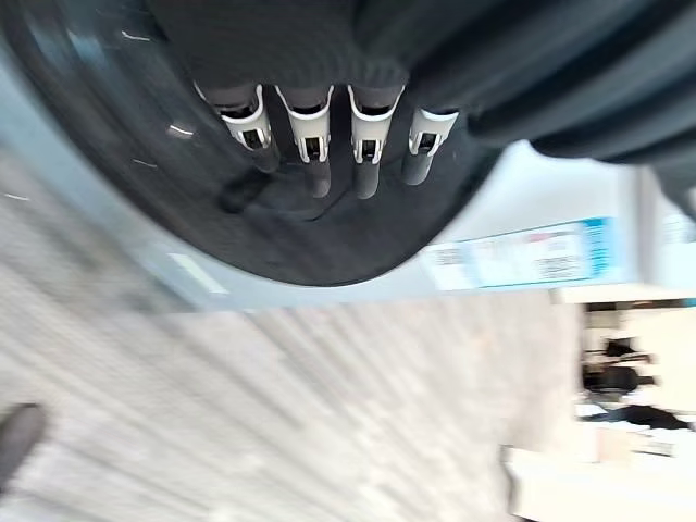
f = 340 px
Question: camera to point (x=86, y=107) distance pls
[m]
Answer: 0.223 m

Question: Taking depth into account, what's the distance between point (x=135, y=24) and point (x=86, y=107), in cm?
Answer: 6.6 cm

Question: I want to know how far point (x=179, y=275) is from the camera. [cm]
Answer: 55.6 cm

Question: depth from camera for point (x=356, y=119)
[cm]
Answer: 11.0 cm

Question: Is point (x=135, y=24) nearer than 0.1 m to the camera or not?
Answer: no

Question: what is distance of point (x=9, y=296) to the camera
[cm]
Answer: 43.7 cm

